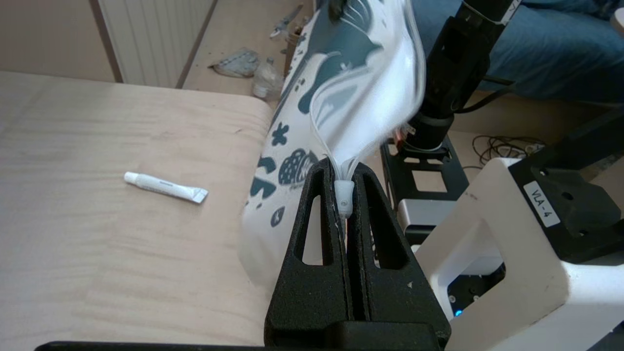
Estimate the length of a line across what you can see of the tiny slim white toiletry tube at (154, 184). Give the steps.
Real size ~ 7.6 cm
Edge pixels: (124, 177), (205, 197)
Size in pixels = sqrt((205 - 124)**2 + (197 - 177)**2) = 83 px
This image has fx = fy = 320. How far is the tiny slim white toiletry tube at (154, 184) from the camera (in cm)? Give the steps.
Depth = focal length * real size / size in pixels = 320 * 7.6 / 83 = 29.3 cm
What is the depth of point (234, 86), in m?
1.637
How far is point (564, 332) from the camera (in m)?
0.248
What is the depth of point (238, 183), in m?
0.311
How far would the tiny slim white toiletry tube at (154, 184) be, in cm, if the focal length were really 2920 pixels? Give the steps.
Depth = focal length * real size / size in pixels = 2920 * 7.6 / 83 = 267.4 cm
